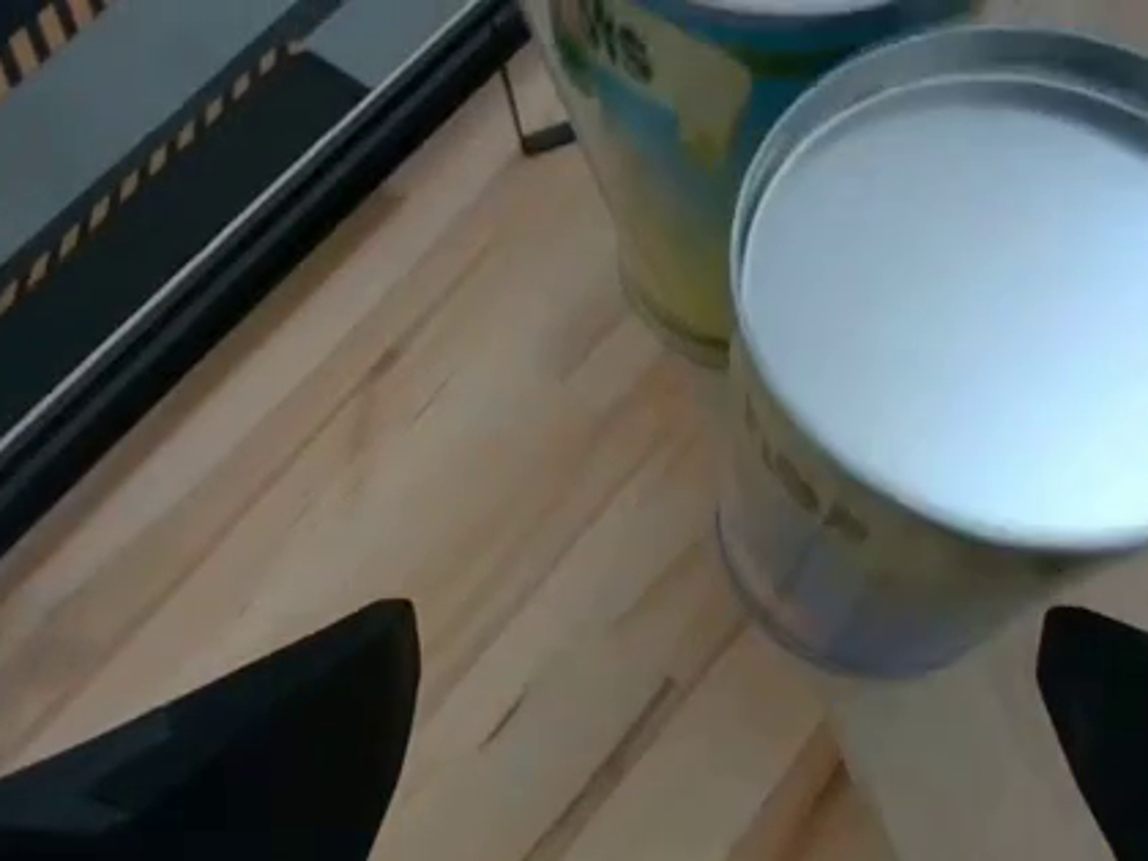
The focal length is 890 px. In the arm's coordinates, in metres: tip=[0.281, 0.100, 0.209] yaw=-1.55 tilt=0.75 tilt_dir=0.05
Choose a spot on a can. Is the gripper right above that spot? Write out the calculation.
Can: at (1042, 282)
Going straight down, the gripper lands at: (718, 795)
Offset right in the image ≈ 0.033 m
Offset up in the image ≈ 0.036 m
Image right, in the arm's axes = (cos(yaw), sin(yaw)) = (cos(-1.55), sin(-1.55)) = (0.021, -1.000)
Image up, in the arm's axes = (-sin(yaw), cos(yaw)) = (1.000, 0.021)
Move = offset right * image right + offset up * image up = 0.033 * (0.021, -1.000) + 0.036 * (1.000, 0.021) = (0.037, -0.032) m
Goal = tip + move = (0.281, 0.100) + (0.037, -0.032) = (0.318, 0.068) m
Length of the move = sqrt(0.037^2 + (-0.032)^2) = 0.049 m
Lined up (within 0.02 m)? 0.049 >= 0.02, so no
